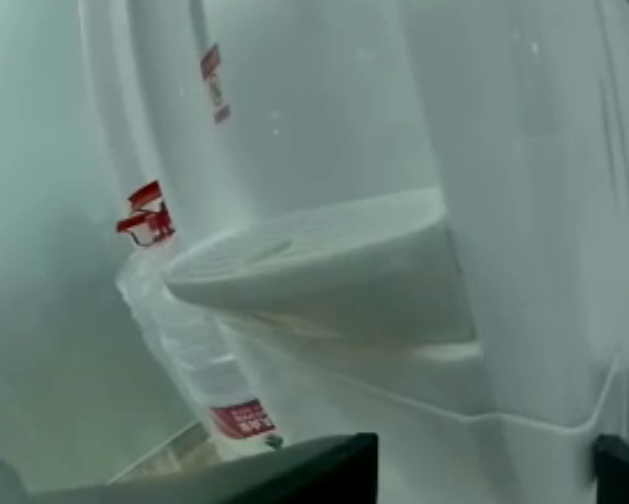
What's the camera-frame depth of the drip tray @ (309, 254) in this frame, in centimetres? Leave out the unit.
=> 9.7
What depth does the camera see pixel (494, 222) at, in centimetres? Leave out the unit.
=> 7.0
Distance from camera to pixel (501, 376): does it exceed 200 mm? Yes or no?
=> no
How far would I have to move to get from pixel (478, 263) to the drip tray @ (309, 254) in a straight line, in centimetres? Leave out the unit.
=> 4.4
